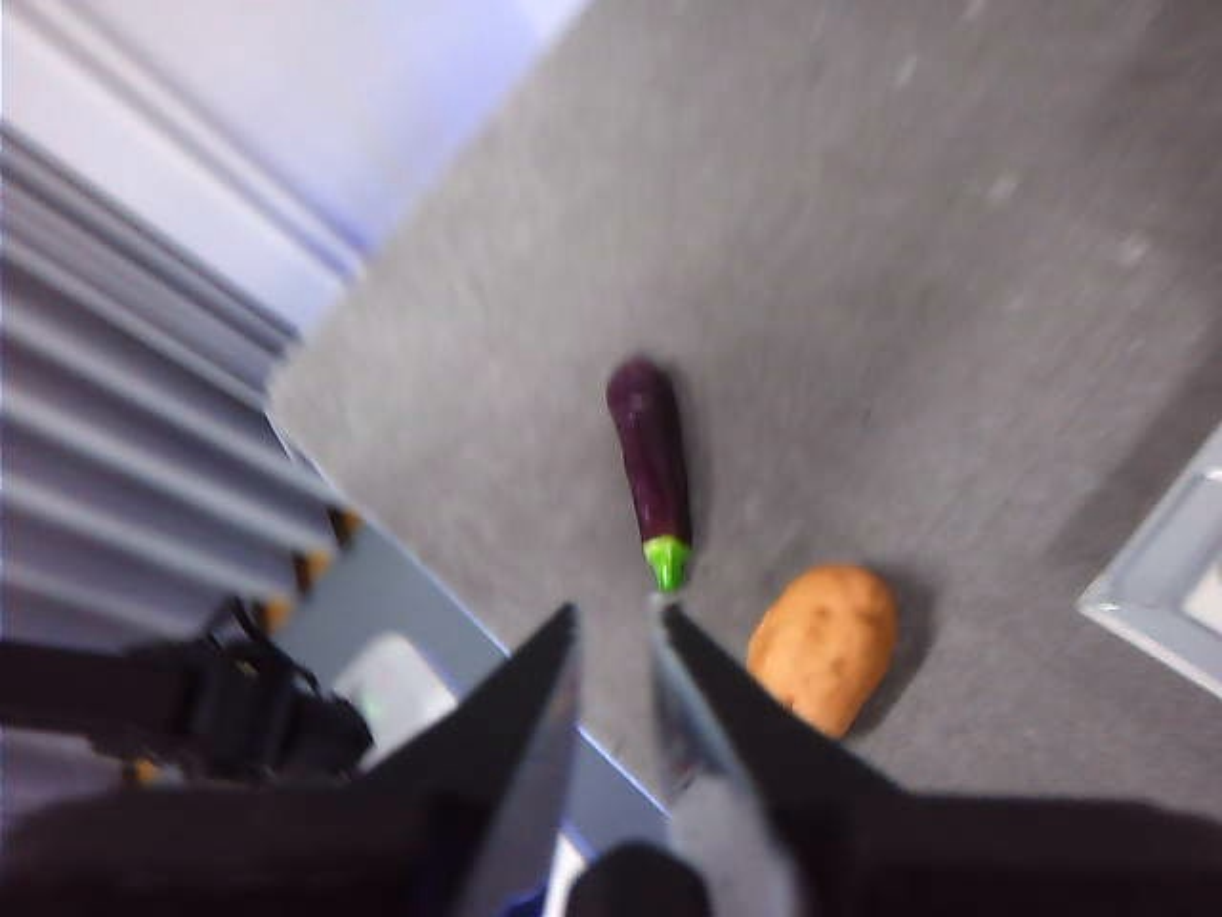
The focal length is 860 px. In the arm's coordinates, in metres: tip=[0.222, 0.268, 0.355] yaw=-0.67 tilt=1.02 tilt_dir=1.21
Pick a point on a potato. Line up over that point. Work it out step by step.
Potato: at (825, 648)
Going straight down, the gripper lands at: (947, 885)
Gap right in the picture ~ -0.030 m
Gap up in the picture ~ 0.095 m
Picture right, in the arm's axes = (cos(yaw), sin(yaw)) = (cos(-0.67), sin(-0.67)) = (0.784, -0.621)
Picture up, in the arm's axes = (-sin(yaw), cos(yaw)) = (0.621, 0.784)
Move = gap right * picture right + gap up * picture up = -0.030 * (0.784, -0.621) + 0.095 * (0.621, 0.784) = (0.035, 0.093) m
New position = tip + move = (0.222, 0.268) + (0.035, 0.093) = (0.257, 0.361) m
Distance to move = sqrt(0.035**2 + 0.093**2) = 0.099 m
Lined up before moving (within 0.02 m)? 0.099 >= 0.02, so no
